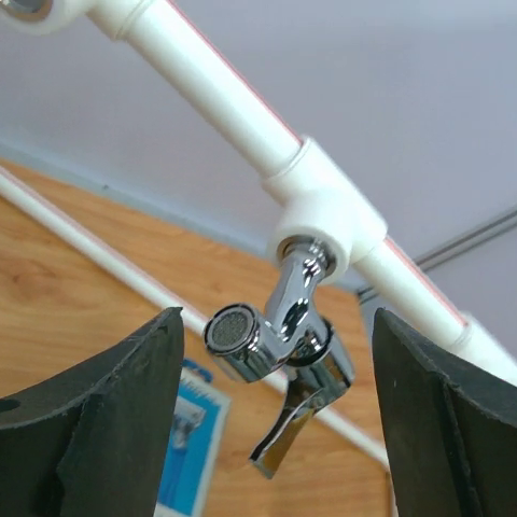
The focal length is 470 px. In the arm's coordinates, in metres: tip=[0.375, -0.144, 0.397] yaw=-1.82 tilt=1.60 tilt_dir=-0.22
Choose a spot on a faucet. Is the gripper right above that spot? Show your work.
Faucet: pixel (282, 343)
Spot straight below the gripper: (238, 340)
Gap right in the picture: about 0.018 m
Gap up in the picture: about 0.006 m
Picture right, in the arm's axes = (cos(yaw), sin(yaw)) = (cos(-1.82), sin(-1.82)) = (-0.247, -0.969)
Picture up, in the arm's axes = (-sin(yaw), cos(yaw)) = (0.969, -0.247)
Move = gap right * picture right + gap up * picture up = 0.018 * (-0.247, -0.969) + 0.006 * (0.969, -0.247) = (0.001, -0.019) m
New position = tip + move = (0.375, -0.144) + (0.001, -0.019) = (0.376, -0.163) m
Length of the move = sqrt(0.001^2 + (-0.019)^2) = 0.019 m
Lined up (within 0.02 m)? 0.019 < 0.02, so yes
